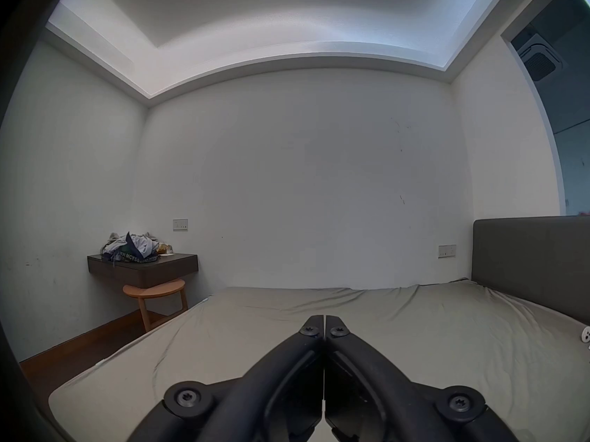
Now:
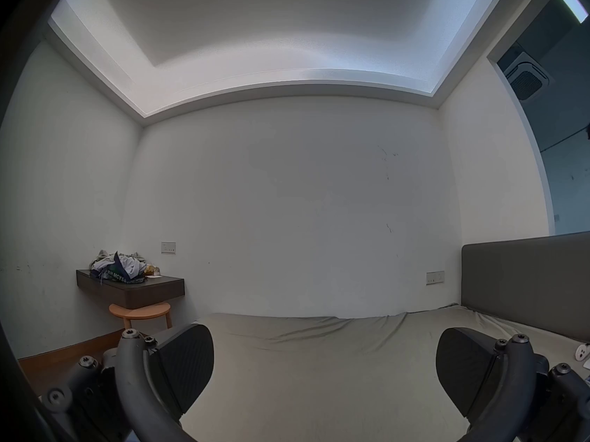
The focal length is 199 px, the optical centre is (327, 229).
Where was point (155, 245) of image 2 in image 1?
[166, 223]
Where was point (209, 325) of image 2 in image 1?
[224, 299]
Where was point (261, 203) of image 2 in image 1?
[274, 176]
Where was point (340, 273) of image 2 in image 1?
[354, 244]
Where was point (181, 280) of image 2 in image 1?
[194, 256]
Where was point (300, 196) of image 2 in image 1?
[313, 168]
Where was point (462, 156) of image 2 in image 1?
[475, 131]
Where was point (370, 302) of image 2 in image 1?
[383, 273]
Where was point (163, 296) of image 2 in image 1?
[177, 273]
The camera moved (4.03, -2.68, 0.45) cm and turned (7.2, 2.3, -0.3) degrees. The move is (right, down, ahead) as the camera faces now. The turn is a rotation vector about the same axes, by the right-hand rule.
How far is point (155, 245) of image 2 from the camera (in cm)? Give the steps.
Same point in image 1: (166, 223)
Lens distortion: too large to triangulate
Depth by eye: about 133.3 cm
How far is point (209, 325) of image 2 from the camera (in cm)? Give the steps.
Same point in image 1: (224, 299)
Lens distortion: too large to triangulate
Depth by eye: about 103.6 cm
